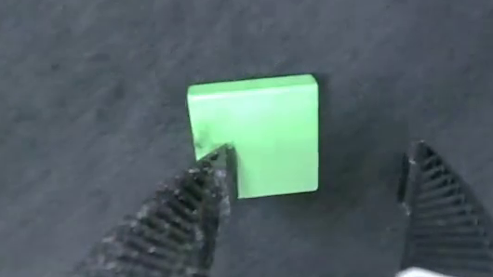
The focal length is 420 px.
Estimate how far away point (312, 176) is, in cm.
12.4
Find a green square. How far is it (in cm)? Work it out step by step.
Location: (257, 130)
Edge pixels: (193, 143), (318, 132)
Size in pixels = sqrt((318 - 193)^2 + (143 - 132)^2) = 125 px
Physical size ≈ 3.5 cm
Depth = focal length * physical size / size in pixels = 420 * 3.5 / 125 = 11.8 cm
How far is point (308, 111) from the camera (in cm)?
11.7
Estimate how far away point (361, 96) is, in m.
0.126
